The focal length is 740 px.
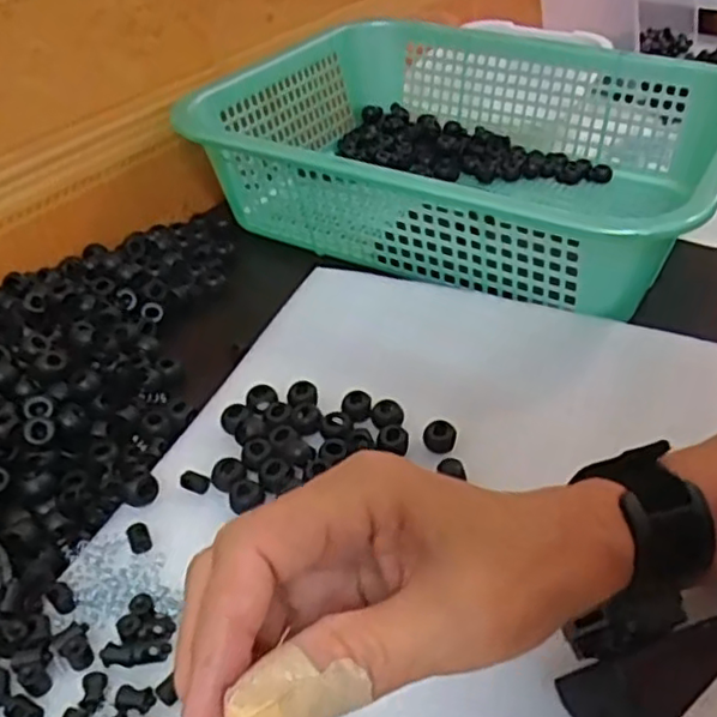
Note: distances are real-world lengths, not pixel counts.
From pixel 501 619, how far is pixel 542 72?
57.2 centimetres

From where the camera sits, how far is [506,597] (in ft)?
0.65

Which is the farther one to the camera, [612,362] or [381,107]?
[381,107]

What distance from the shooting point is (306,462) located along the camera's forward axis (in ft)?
1.25

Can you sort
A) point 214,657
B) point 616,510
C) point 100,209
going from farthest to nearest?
point 100,209, point 616,510, point 214,657

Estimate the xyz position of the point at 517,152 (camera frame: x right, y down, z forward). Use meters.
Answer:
(0.146, -0.187, 0.662)

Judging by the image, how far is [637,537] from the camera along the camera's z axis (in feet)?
0.80

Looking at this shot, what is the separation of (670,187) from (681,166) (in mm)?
20

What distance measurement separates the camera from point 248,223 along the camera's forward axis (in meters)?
0.59

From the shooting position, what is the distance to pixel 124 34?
532mm

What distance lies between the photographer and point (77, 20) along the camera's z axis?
1.648 feet

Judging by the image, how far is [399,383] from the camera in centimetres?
41.9

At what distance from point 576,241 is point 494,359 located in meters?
0.08

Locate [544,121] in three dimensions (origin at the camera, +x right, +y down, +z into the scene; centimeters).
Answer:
(17.4, -21.9, 67.1)

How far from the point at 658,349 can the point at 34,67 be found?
429 mm

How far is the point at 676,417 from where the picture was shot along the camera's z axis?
1.301 ft

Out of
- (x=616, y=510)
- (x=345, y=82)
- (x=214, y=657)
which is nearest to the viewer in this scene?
(x=214, y=657)

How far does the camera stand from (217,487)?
0.38 m

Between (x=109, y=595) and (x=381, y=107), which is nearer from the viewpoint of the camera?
(x=109, y=595)

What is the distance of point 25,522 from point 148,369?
0.395 feet

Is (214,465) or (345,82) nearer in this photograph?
(214,465)

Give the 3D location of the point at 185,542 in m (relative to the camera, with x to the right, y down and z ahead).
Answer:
(-0.082, 0.088, 0.361)

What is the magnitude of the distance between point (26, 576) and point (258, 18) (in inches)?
19.28
